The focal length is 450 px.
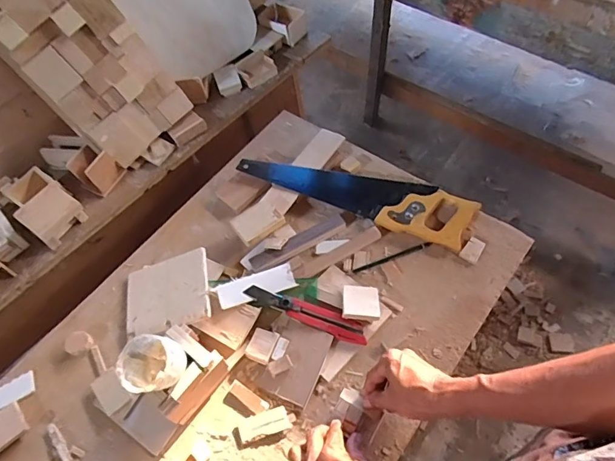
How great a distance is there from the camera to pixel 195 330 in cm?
66.9

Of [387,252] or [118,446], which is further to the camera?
[387,252]

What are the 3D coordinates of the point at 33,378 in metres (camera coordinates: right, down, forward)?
(-0.406, 0.220, 0.667)

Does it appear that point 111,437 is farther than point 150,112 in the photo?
No

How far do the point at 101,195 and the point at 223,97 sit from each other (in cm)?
30.9

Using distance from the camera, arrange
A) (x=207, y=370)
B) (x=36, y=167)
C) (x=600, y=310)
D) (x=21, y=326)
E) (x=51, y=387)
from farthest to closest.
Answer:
(x=600, y=310) → (x=21, y=326) → (x=36, y=167) → (x=51, y=387) → (x=207, y=370)

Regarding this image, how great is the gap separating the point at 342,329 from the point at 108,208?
474 mm

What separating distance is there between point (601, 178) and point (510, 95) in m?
0.61

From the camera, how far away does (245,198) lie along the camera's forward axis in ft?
2.60

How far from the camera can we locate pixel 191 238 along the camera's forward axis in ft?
2.56

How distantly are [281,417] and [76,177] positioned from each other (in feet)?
1.80

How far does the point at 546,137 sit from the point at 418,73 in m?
0.61

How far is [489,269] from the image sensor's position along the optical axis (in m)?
0.69

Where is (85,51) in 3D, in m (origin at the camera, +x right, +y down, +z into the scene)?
(-0.366, -0.296, 0.743)

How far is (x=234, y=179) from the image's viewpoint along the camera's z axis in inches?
31.82

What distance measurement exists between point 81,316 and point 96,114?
0.35 meters

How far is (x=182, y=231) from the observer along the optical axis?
790 mm

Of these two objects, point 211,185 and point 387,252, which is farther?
point 211,185

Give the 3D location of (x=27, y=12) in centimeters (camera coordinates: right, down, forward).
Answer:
(-42.9, -33.4, 68.9)

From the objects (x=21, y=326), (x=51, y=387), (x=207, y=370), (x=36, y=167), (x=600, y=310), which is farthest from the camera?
(x=600, y=310)

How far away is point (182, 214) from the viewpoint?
0.81 metres

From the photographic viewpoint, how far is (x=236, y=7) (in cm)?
89.6

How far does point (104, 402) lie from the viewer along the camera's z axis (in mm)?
634
